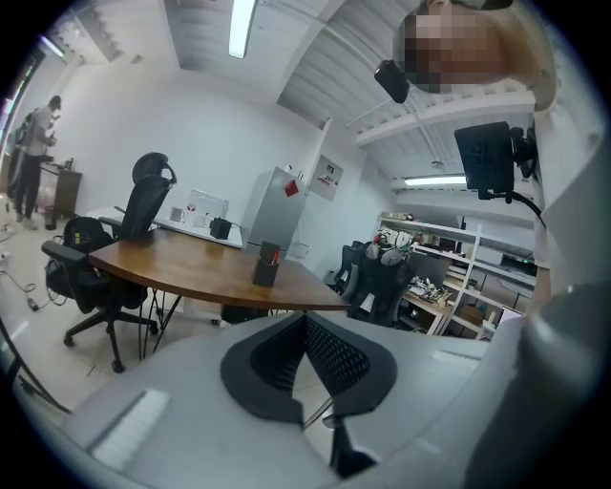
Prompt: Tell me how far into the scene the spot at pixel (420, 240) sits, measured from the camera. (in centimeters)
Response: 257.0 centimeters.

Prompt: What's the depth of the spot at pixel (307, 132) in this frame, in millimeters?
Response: 2035 millimeters.

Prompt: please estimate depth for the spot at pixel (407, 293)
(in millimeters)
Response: 1376 millimeters.

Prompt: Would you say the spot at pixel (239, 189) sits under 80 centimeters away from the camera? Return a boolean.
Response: False

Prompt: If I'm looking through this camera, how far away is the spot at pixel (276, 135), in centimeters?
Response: 183.1 centimeters.

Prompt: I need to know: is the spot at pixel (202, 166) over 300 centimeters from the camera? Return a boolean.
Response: False

